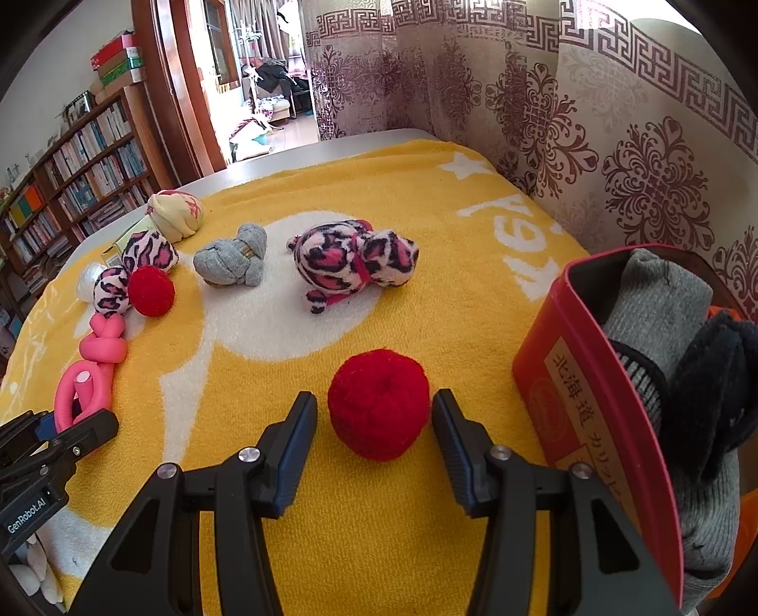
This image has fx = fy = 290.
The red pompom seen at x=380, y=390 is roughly 3.6 centimetres across.
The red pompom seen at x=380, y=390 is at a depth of 9.4 centimetres.
